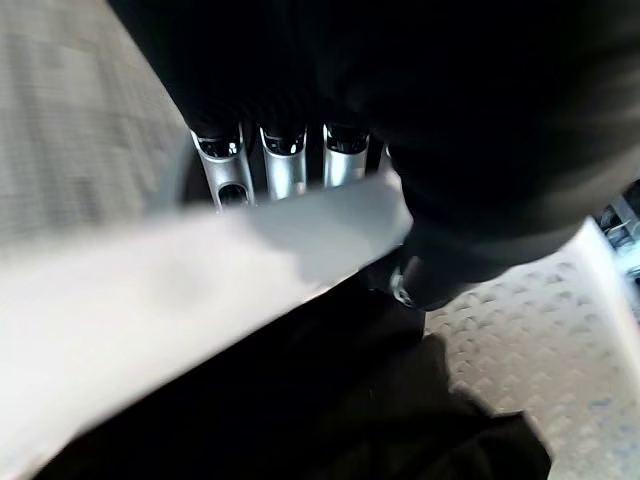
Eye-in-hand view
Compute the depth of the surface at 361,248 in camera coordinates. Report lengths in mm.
approximately 109 mm
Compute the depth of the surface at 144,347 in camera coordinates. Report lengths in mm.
approximately 75 mm
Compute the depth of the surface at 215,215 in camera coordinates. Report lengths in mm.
approximately 86 mm
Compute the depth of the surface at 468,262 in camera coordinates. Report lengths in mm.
approximately 80 mm
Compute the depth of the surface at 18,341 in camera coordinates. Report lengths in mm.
approximately 61 mm
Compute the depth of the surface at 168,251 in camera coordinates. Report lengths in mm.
approximately 78 mm
